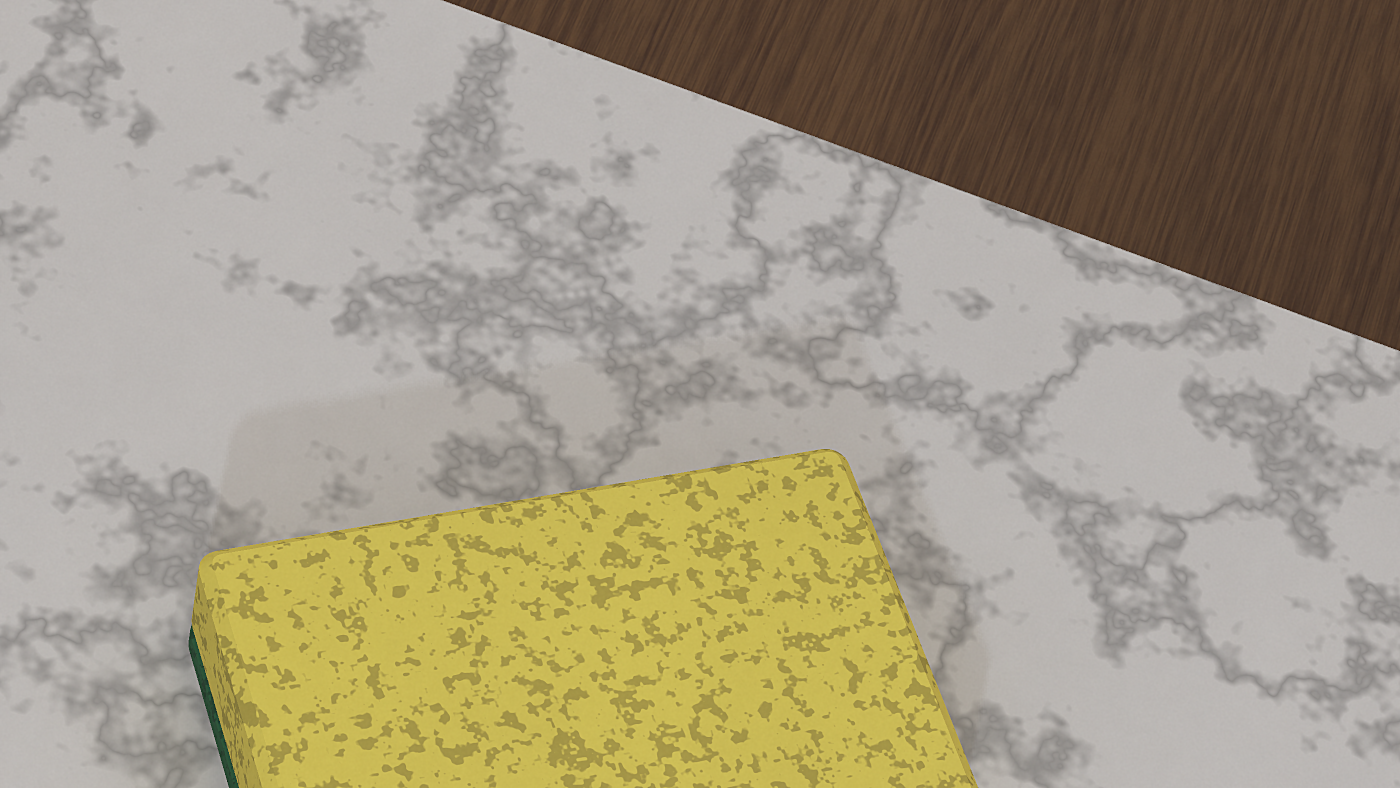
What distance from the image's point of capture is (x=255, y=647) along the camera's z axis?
65.7cm

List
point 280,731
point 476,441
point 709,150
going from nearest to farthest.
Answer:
1. point 280,731
2. point 476,441
3. point 709,150

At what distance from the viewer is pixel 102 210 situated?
2.411 ft

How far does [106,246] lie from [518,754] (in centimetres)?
13.5

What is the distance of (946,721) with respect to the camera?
0.672m

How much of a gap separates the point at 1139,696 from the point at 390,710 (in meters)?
0.136

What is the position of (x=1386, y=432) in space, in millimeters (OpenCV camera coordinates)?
(124, 7, 755)

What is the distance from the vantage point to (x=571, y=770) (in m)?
0.654

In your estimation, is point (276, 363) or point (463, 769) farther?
point (276, 363)

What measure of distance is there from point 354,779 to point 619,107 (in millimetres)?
171

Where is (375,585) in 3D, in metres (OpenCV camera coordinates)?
(-0.052, 0.031, 0.668)

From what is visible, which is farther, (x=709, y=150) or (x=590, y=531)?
(x=709, y=150)

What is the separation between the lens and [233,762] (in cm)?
66.3

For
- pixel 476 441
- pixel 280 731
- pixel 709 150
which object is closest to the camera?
pixel 280 731

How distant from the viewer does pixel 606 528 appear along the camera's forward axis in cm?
68.2

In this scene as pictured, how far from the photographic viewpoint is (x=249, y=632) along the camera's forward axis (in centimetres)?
65.9

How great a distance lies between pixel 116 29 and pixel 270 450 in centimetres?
9.6

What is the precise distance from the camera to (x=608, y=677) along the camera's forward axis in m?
0.665

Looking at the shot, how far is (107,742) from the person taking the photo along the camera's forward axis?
2.205 ft

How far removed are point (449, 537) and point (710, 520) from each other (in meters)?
0.044

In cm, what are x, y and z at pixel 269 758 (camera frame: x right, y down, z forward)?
(-6.6, 5.6, 64.6)

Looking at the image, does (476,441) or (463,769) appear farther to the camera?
(476,441)
